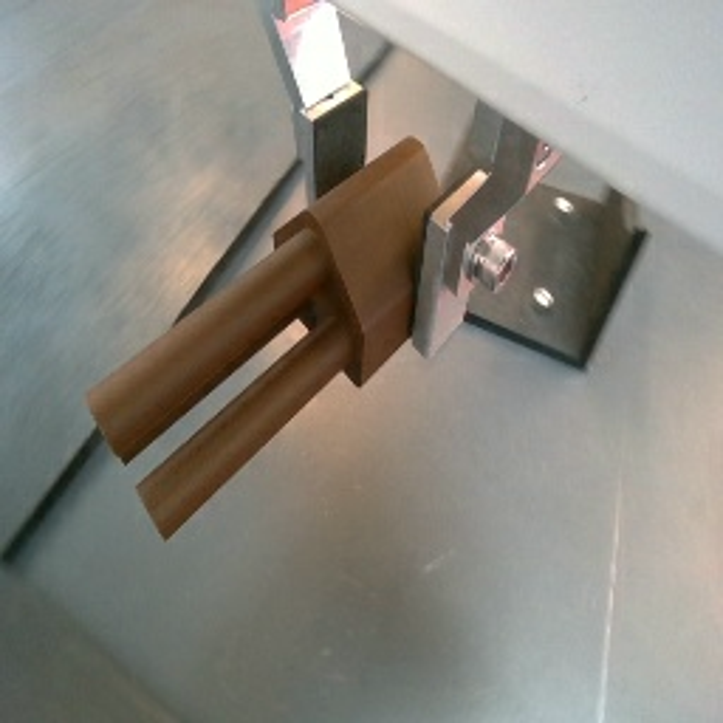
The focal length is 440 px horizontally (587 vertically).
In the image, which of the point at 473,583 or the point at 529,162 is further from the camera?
the point at 473,583

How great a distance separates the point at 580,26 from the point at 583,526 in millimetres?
190

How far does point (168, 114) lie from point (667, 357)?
324mm

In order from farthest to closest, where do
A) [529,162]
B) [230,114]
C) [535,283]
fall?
[230,114] → [535,283] → [529,162]

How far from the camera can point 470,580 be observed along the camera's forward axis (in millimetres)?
197

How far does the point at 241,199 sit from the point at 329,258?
0.692 ft

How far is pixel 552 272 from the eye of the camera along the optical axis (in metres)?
0.281

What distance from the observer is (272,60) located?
0.340 metres

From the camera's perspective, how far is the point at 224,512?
0.214 m

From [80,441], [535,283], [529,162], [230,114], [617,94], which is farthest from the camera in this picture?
[230,114]

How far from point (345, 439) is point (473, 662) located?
0.319 feet

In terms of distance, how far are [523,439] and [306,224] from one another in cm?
16.3

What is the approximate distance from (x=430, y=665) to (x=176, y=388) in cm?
14.2

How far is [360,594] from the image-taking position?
7.67 inches

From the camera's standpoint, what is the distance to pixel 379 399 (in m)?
0.245

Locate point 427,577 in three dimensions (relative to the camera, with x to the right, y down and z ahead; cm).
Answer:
(3.4, 7.2, 19.8)

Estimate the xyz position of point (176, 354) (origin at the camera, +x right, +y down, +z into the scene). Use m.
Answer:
(-0.038, -0.002, 0.096)

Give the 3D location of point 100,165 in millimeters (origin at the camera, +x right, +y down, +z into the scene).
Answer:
(-143, -84, 247)

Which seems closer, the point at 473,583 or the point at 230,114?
the point at 473,583

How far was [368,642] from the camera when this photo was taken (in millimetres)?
185

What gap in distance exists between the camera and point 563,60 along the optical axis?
65mm

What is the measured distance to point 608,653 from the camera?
182 mm

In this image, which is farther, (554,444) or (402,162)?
(554,444)
